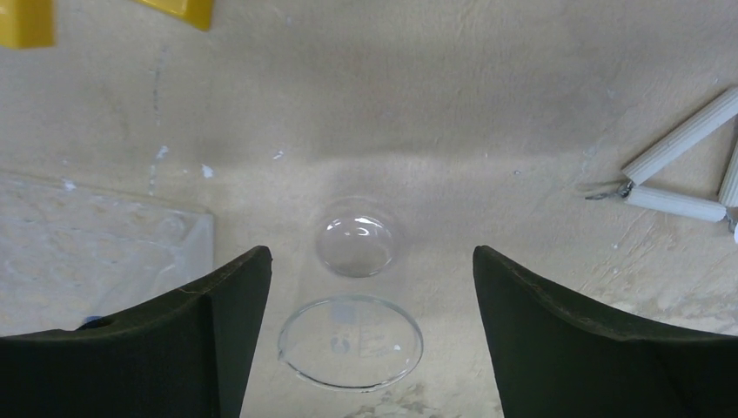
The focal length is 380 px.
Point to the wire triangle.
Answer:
(687, 165)

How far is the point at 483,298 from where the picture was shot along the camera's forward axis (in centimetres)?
13.6

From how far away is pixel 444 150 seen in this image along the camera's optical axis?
0.594 ft

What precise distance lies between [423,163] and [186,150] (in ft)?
0.371

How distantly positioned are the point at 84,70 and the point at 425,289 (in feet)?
0.651

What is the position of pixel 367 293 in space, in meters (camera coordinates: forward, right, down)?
(0.227, -0.005, 0.047)

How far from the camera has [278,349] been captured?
9.93 inches

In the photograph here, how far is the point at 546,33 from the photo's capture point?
15.5 centimetres

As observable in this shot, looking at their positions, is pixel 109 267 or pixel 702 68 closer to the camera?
pixel 702 68

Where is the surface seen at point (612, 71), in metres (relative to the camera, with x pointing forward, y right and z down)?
(0.163, 0.103, -0.063)

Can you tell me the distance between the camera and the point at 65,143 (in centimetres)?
17.6

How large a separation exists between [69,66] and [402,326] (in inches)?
8.54

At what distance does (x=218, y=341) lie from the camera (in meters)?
0.099

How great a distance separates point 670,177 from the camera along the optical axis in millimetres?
190

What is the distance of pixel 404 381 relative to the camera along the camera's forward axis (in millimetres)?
272

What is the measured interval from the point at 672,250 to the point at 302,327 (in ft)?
0.738

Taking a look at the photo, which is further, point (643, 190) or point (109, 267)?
point (109, 267)

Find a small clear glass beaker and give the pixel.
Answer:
[351, 342]
